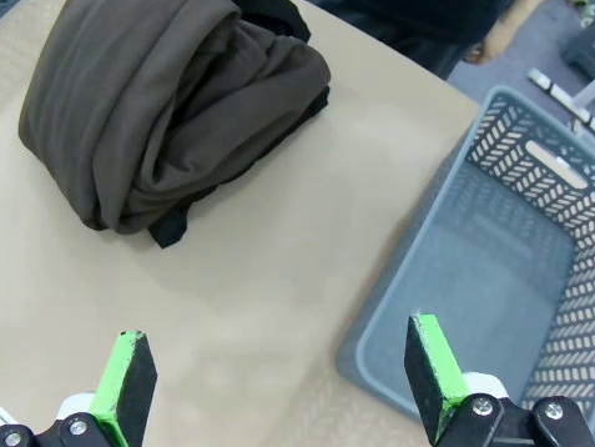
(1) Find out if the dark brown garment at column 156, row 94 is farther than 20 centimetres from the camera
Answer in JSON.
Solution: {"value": true}
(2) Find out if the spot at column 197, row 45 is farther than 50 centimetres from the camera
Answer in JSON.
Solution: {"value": false}
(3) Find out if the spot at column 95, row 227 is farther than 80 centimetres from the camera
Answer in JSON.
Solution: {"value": false}
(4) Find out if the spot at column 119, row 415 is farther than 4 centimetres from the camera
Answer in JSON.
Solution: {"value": true}
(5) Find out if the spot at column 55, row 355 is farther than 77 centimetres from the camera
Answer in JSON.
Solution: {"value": false}
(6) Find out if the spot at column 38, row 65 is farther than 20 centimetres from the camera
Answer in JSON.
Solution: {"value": true}
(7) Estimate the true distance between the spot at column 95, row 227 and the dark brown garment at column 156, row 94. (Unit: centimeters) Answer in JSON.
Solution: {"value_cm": 13.6}
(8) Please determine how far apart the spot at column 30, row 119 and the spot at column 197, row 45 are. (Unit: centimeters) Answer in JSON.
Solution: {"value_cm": 20.5}
